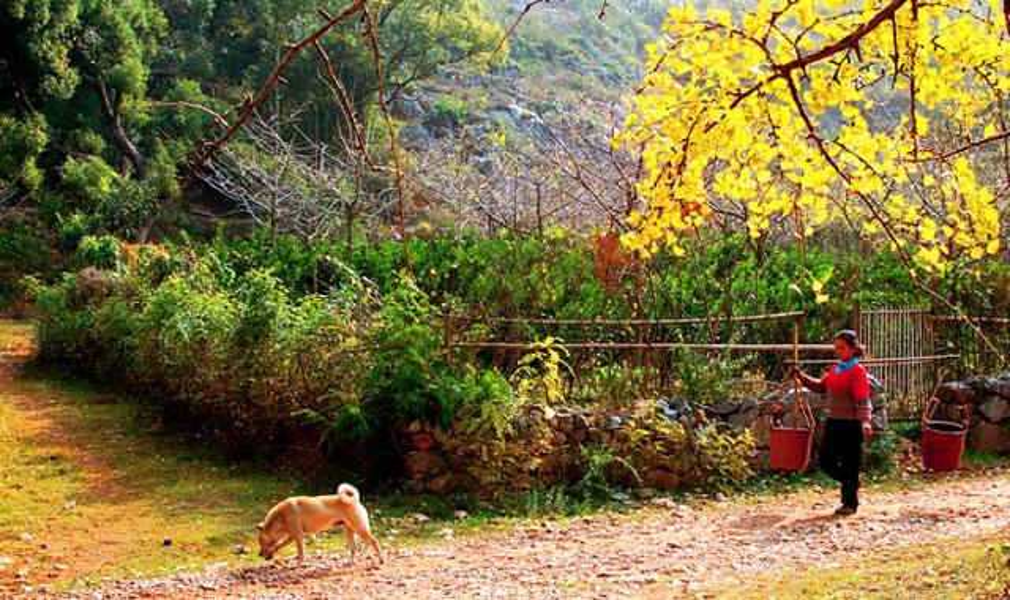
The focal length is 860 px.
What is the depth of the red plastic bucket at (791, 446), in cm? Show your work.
Endpoints: (790, 426), (790, 471)
Real size: about 31.2 cm
Size in the image = 471 - 426 = 45 px
Depth = focal length * real size / size in the image = 860 * 31.2 / 45 = 596.3 cm
